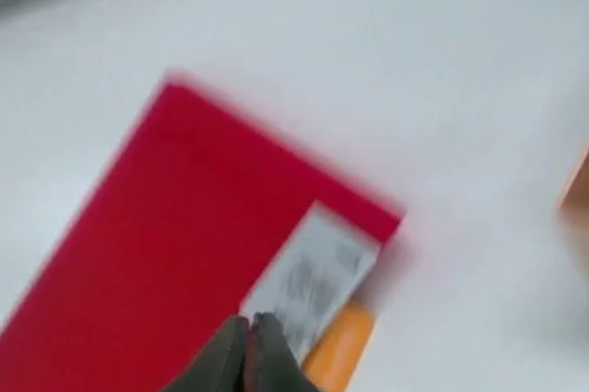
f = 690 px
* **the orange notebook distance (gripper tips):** 20.9 cm.
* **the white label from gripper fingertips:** 20.7 cm.
